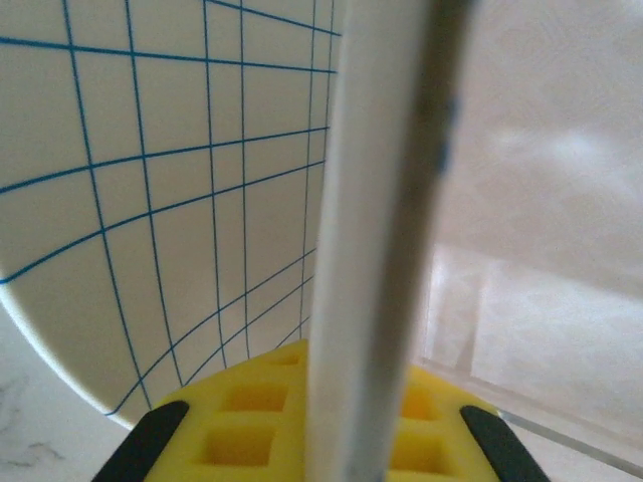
Question: Tell me which of the surface at 542,53 and the surface at 600,381 is more distant from the lens.
Answer: the surface at 600,381

Question: Tell me which of the surface at 508,245 and the surface at 290,263 is more distant from the lens.
Answer: the surface at 508,245

Question: Tell me which of the surface at 454,178 and the surface at 135,276 is more distant from the lens.
Answer: the surface at 454,178

